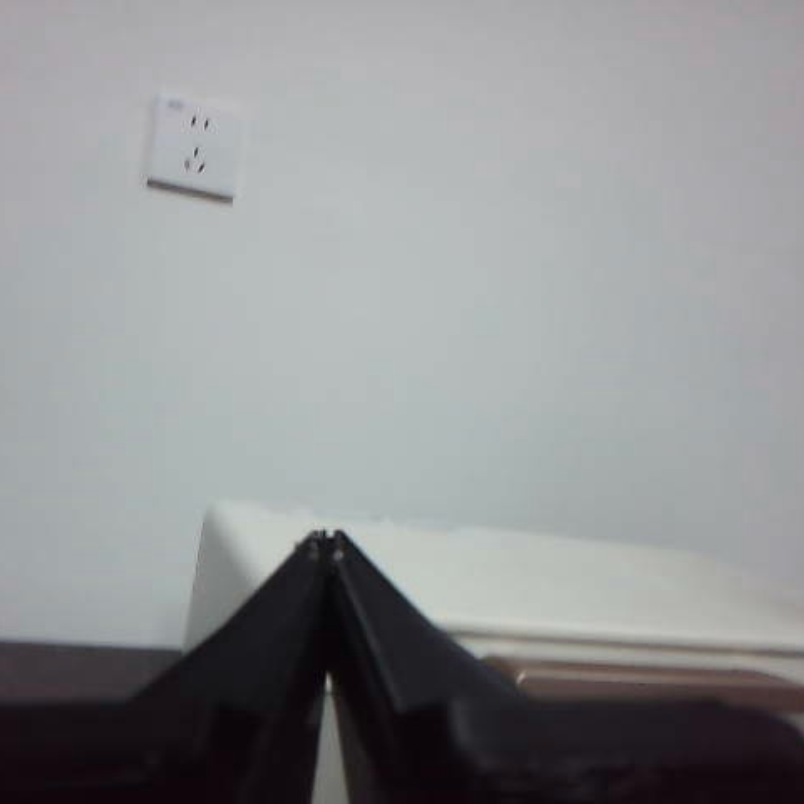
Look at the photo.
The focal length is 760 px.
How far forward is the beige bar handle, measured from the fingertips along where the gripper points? 112 mm
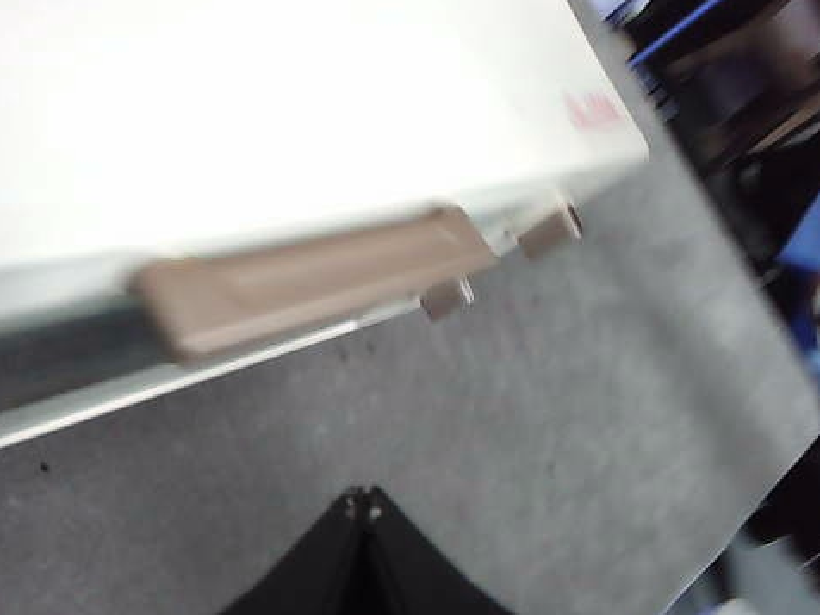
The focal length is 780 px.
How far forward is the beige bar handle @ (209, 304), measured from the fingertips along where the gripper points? 79 mm
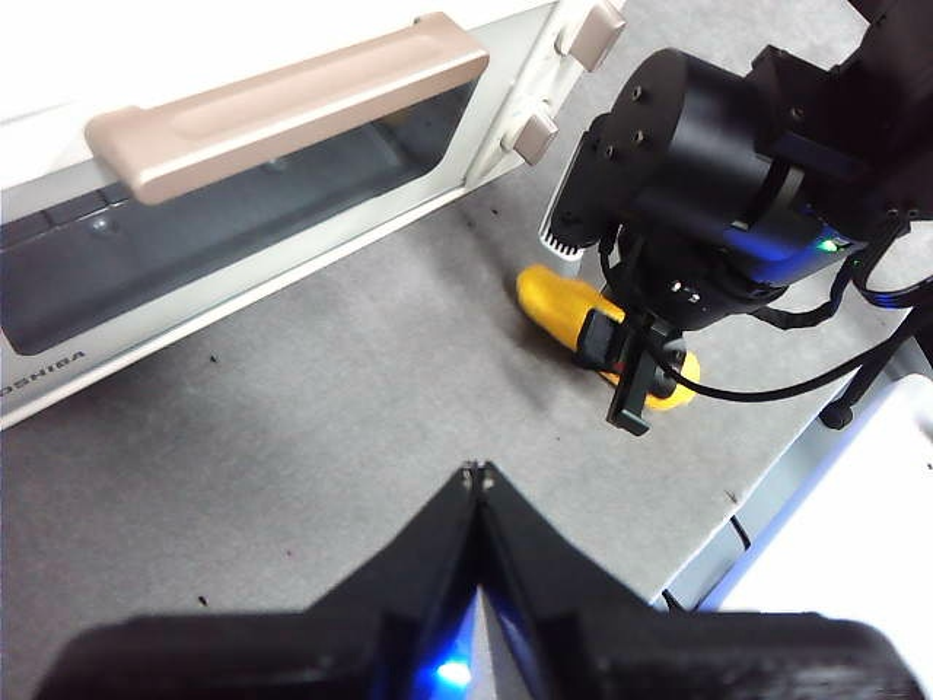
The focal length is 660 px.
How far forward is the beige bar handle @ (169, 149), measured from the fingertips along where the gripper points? 83 mm
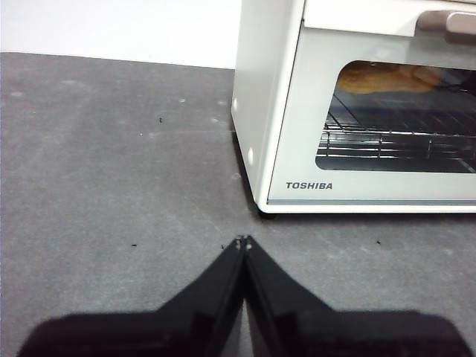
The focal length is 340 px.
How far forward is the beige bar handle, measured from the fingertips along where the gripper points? 110 mm
